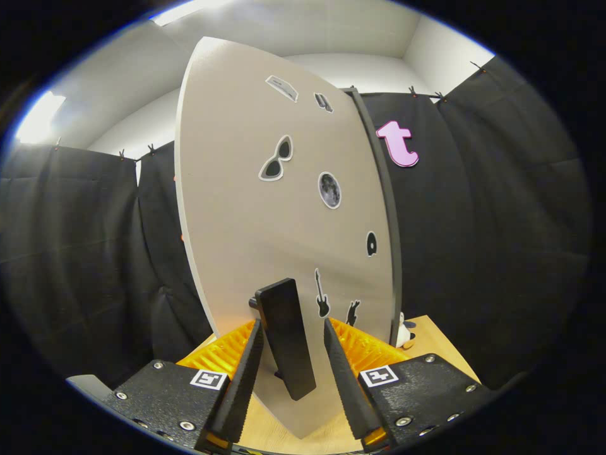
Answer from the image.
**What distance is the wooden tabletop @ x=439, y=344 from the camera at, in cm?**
about 51.6 centimeters

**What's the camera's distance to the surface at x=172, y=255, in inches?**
about 35.7 inches

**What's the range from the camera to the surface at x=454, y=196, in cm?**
about 80.5 centimeters

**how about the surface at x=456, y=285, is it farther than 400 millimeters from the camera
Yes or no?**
yes

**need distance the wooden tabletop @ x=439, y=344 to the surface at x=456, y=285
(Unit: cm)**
about 44.1 centimeters

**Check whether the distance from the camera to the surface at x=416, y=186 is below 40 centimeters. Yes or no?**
no

